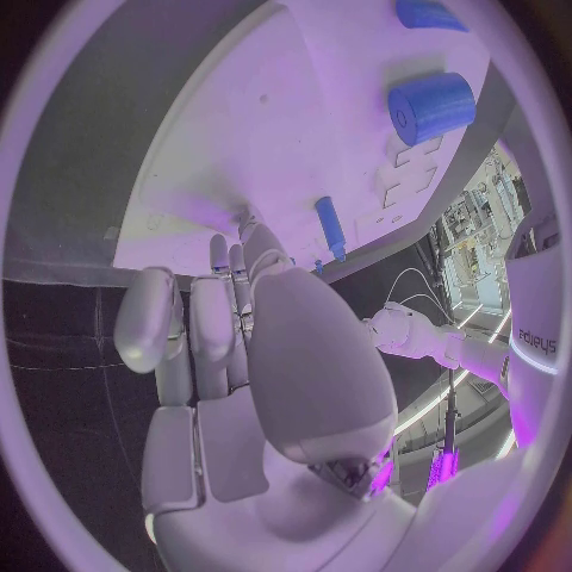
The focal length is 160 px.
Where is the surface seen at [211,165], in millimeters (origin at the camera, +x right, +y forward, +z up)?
(-46, 93, 66)

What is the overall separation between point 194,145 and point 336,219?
120mm

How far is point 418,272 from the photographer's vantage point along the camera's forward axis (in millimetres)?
617

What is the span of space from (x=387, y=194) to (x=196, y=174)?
182mm

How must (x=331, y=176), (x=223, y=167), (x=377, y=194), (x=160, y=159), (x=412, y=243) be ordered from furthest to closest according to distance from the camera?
(x=412, y=243)
(x=377, y=194)
(x=331, y=176)
(x=223, y=167)
(x=160, y=159)

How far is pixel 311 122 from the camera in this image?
0.274 feet

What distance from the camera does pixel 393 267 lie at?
673 millimetres

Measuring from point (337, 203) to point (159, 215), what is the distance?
0.18m

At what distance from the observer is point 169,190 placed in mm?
96

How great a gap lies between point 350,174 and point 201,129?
13.2 centimetres

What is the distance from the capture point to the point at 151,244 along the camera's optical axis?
5.45 inches

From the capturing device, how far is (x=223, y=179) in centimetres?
10.7

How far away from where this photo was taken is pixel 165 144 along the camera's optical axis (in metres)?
0.07

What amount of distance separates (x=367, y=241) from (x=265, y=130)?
0.33 m

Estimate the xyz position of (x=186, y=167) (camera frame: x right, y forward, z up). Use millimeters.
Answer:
(-62, 87, 64)

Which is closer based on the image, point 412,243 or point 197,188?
point 197,188

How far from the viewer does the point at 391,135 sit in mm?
95

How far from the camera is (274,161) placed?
0.348 feet

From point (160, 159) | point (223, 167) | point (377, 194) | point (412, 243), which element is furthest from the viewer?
point (412, 243)

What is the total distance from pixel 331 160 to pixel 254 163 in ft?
0.21

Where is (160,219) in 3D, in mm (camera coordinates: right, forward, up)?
(-105, 116, 47)

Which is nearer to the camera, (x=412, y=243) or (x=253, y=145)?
(x=253, y=145)
